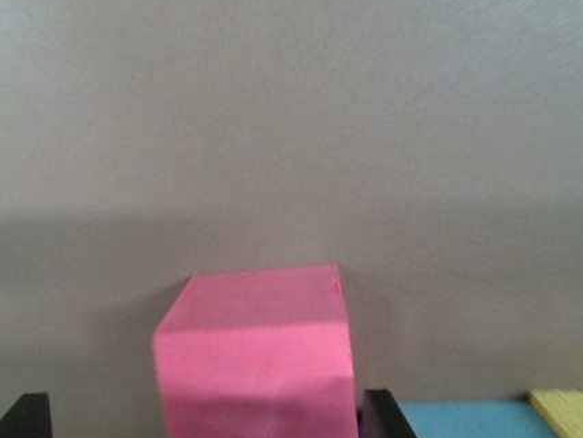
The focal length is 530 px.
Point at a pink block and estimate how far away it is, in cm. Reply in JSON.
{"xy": [255, 363], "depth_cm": 15.6}
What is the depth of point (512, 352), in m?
0.209
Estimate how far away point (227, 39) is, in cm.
20.1
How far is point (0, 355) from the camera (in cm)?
23.6
